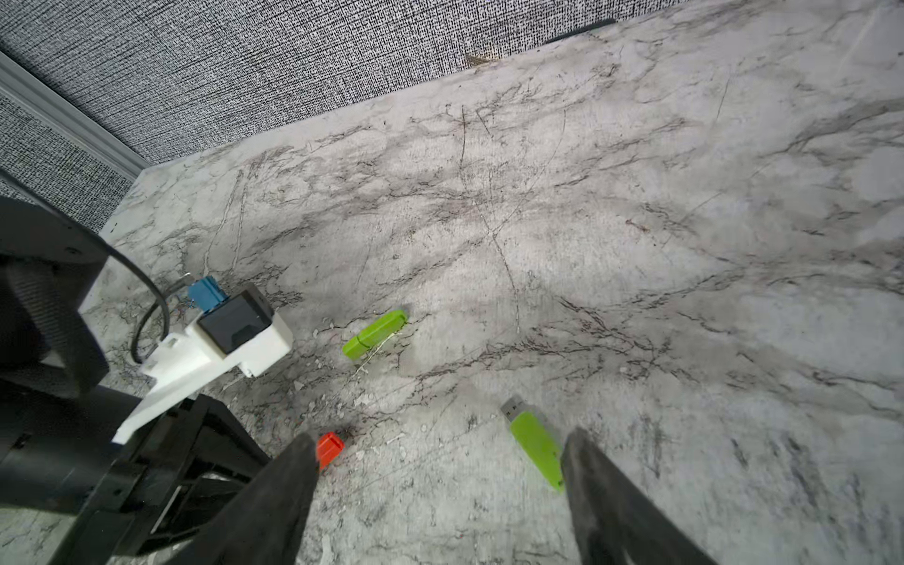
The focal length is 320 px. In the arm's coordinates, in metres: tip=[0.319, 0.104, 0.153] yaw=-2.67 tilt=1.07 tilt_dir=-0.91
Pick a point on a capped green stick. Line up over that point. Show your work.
Capped green stick: pixel (374, 334)
Going straight down, the gripper lands at: (514, 477)
Gap right in the image: about -0.109 m
Gap up in the image: about 0.101 m
Image right, in the arm's axes = (cos(yaw), sin(yaw)) = (cos(-2.67), sin(-2.67)) = (-0.891, -0.454)
Image up, in the arm's axes = (-sin(yaw), cos(yaw)) = (0.454, -0.891)
Move = gap right * image right + gap up * image up = -0.109 * (-0.891, -0.454) + 0.101 * (0.454, -0.891) = (0.143, -0.041) m
Target = tip + move = (0.319, 0.104) + (0.143, -0.041) = (0.462, 0.063) m
Length of the move = sqrt(0.143^2 + (-0.041)^2) = 0.149 m
Lined up before the move (within 0.02 m)? 0.149 >= 0.02, so no
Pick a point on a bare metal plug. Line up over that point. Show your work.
Bare metal plug: pixel (513, 408)
Going straight down, the gripper lands at: (514, 477)
Gap right in the image: about 0.005 m
Gap up in the image: about 0.040 m
Image right, in the arm's axes = (cos(yaw), sin(yaw)) = (cos(-2.67), sin(-2.67)) = (-0.891, -0.454)
Image up, in the arm's axes = (-sin(yaw), cos(yaw)) = (0.454, -0.891)
Move = gap right * image right + gap up * image up = 0.005 * (-0.891, -0.454) + 0.040 * (0.454, -0.891) = (0.014, -0.038) m
Target = tip + move = (0.319, 0.104) + (0.014, -0.038) = (0.333, 0.066) m
Length of the move = sqrt(0.014^2 + (-0.038)^2) = 0.040 m
Lined up before the move (within 0.02 m)? 0.040 >= 0.02, so no
